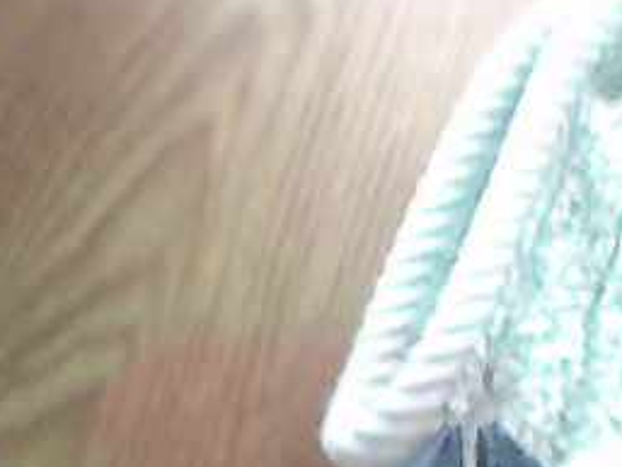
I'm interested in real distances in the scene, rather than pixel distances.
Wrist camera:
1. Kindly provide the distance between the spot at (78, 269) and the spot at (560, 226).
0.121 m
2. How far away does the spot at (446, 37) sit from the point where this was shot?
0.281 m
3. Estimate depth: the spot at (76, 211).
0.284 m
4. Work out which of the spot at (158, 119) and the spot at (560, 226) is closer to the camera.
the spot at (560, 226)
